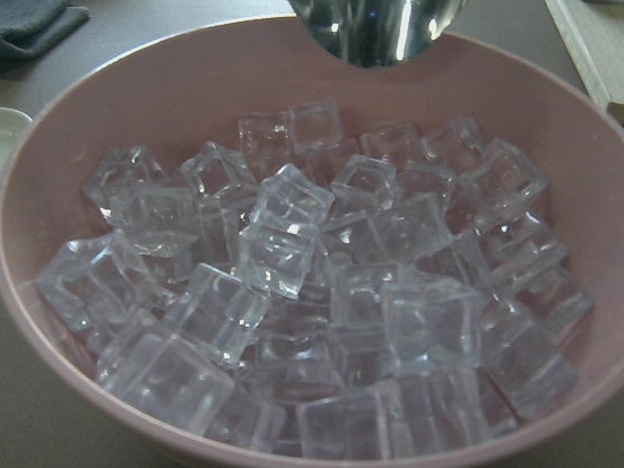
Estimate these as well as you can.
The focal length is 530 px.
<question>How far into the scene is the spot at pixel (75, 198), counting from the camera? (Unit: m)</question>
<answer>About 0.195 metres</answer>
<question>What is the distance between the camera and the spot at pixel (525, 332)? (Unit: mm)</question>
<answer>About 155 millimetres</answer>
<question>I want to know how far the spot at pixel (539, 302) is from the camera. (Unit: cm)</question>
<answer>About 17.9 centimetres</answer>
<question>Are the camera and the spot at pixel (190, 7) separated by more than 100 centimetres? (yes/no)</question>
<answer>No</answer>
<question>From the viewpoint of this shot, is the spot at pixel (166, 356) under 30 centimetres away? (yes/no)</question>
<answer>Yes</answer>
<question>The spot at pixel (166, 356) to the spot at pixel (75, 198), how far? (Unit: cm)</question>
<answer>About 8.9 centimetres</answer>
